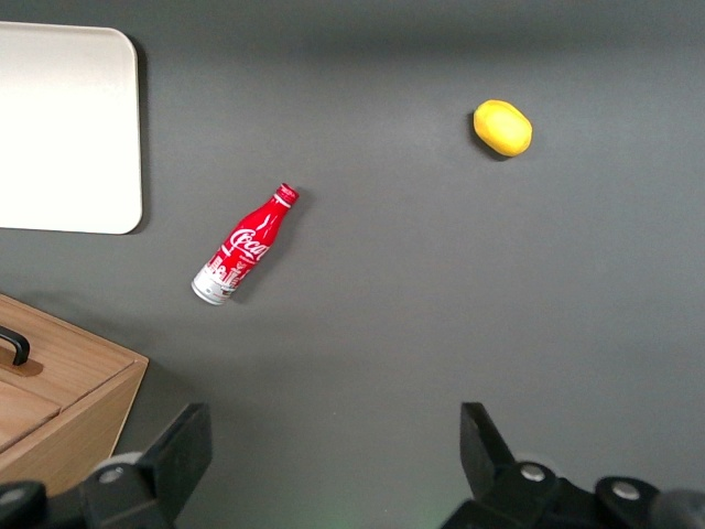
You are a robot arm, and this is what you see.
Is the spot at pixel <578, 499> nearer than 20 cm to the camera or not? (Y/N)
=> Y
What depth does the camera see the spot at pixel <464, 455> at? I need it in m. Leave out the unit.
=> 0.133
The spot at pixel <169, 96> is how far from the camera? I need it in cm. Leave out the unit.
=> 56.9
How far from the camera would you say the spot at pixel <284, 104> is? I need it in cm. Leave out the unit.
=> 57.1
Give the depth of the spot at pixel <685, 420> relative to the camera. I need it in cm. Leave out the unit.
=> 64.8
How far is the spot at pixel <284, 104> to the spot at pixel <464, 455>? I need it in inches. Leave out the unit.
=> 21.1
